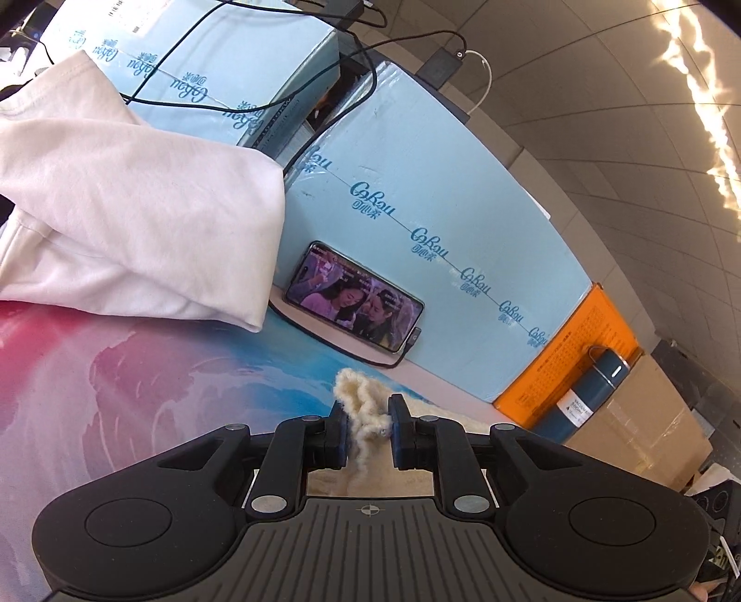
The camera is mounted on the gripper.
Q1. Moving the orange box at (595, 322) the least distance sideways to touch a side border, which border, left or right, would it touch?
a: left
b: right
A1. b: right

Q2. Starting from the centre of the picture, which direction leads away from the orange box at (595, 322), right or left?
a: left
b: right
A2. a: left

